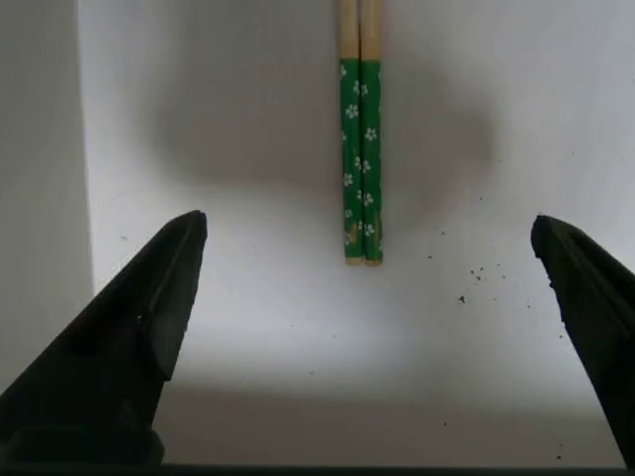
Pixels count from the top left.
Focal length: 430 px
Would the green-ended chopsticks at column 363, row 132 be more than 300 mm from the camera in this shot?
no
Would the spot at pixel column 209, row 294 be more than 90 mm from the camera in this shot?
yes
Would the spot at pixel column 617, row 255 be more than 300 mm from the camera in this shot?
no
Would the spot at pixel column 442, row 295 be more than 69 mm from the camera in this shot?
yes
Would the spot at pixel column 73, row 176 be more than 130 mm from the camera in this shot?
yes
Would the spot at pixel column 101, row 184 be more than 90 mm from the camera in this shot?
yes
